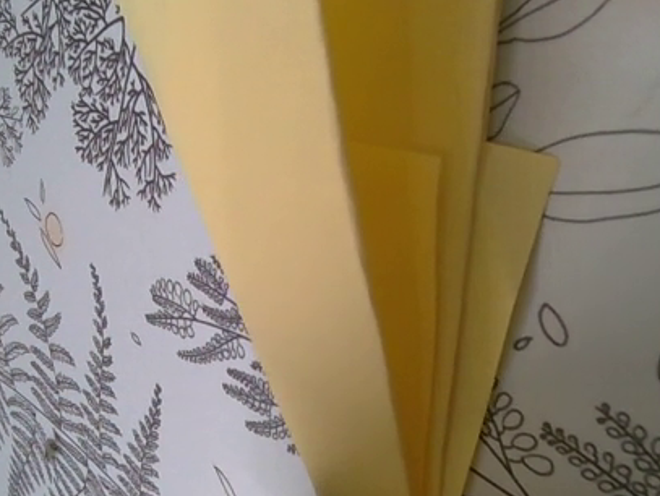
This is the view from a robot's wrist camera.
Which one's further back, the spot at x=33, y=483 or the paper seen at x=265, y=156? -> Probably the spot at x=33, y=483.
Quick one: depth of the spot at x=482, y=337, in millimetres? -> Estimated at 70 mm.
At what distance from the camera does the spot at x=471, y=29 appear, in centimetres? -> About 6 cm from the camera.
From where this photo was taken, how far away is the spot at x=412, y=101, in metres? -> I'd say 0.07 m.
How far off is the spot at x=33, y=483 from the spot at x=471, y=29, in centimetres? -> It comes to 16 cm.
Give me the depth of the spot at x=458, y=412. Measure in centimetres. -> I'd say 7 cm.
